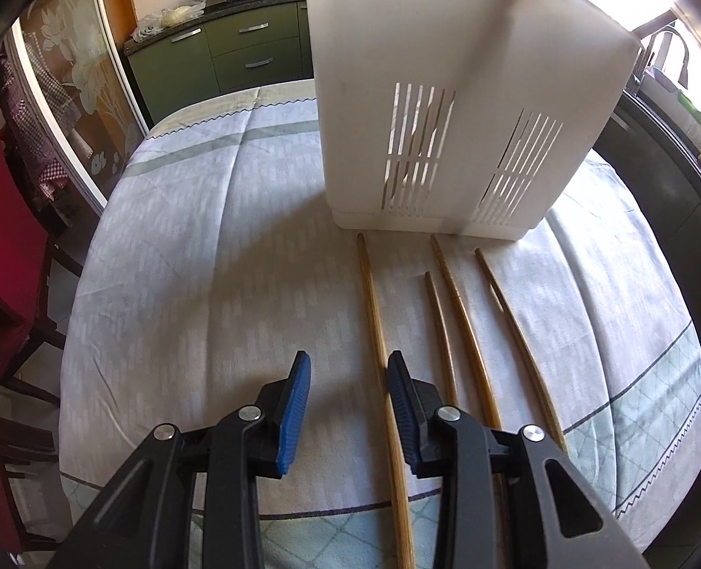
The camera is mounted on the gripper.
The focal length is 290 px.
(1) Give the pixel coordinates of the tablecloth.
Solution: (188, 265)
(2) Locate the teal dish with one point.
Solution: This photo doesn't show any teal dish.
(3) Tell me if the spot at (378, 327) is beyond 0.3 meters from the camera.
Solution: no
